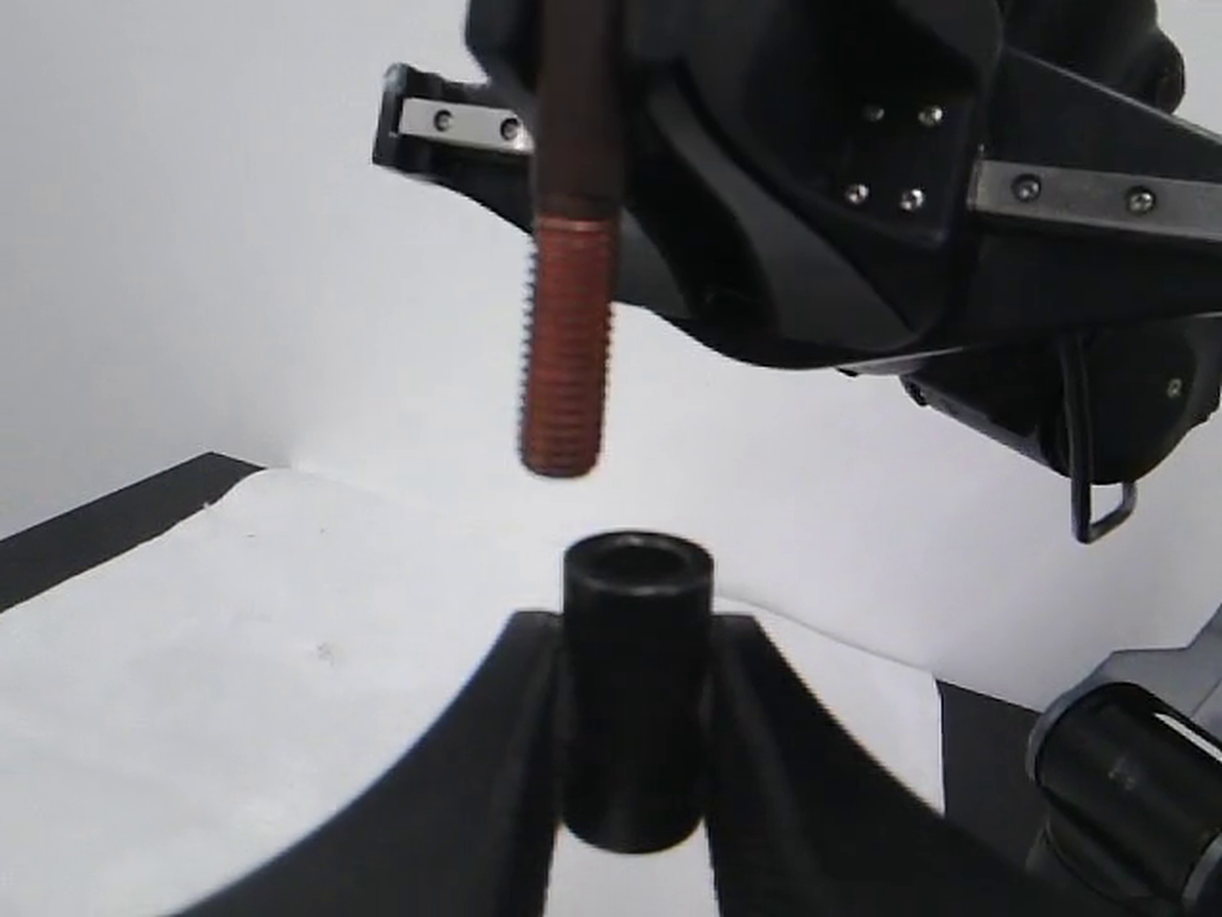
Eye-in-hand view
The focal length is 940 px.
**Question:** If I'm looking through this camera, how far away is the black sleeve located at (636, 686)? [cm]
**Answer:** Around 10 cm

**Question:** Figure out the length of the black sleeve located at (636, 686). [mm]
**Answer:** Around 35 mm

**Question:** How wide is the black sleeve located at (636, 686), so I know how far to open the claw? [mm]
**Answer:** Around 14 mm

